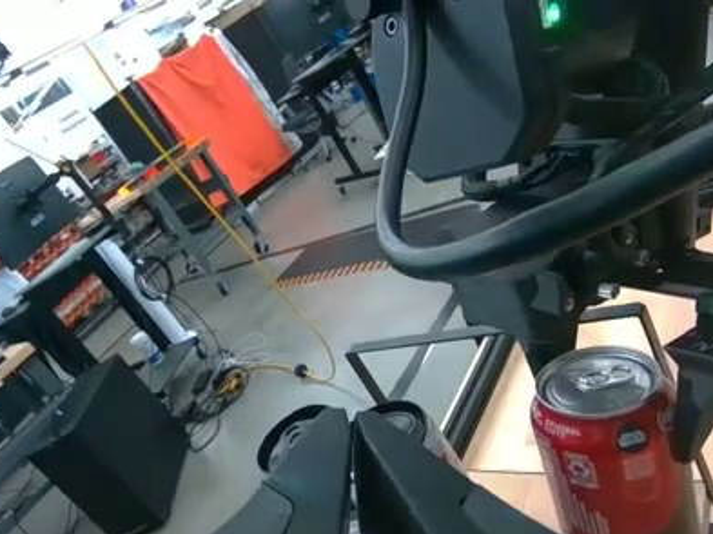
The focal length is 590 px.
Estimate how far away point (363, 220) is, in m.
4.045
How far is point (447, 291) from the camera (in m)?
2.654
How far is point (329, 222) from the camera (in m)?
4.443
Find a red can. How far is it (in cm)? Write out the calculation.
Location: (605, 398)
Endpoints: (546, 472), (668, 447)
Size in pixels = sqrt((668 - 546)^2 + (472 - 447)^2) = 125 px
Physical size ≈ 5.5 cm
Distance from the camera = focal length * physical size / size in pixels = 590 * 5.5 / 125 = 26.0 cm
